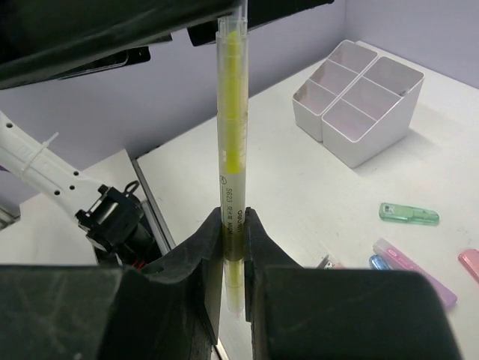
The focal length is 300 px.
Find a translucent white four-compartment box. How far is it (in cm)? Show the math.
Pixel: (355, 105)
Endpoints: (319, 66), (405, 136)
Size in the image = √((405 - 319)² + (136 - 66)²) = 111 px
True size ≈ 22.1 cm
Distance from the camera = focal length × true size / size in the image = 300 × 22.1 / 111 = 59.7 cm
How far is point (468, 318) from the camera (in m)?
0.369
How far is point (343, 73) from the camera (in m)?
0.583
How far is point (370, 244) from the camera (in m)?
0.457
